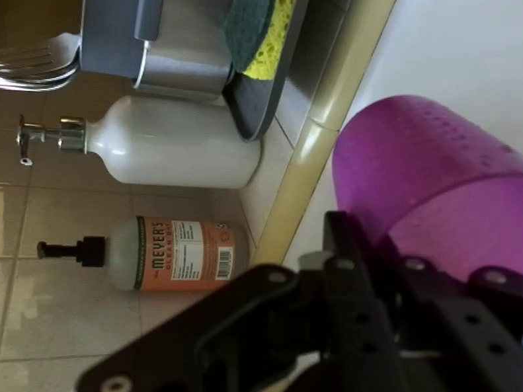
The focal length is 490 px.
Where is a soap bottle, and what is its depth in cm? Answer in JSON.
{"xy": [190, 253], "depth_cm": 44.3}
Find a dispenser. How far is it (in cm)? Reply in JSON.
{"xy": [184, 143], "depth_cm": 42.5}
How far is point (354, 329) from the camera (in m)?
0.094
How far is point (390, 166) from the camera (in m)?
0.148
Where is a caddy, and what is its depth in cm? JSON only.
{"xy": [114, 19], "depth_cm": 32.9}
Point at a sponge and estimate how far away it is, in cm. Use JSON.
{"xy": [267, 19], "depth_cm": 27.3}
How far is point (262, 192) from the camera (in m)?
0.442
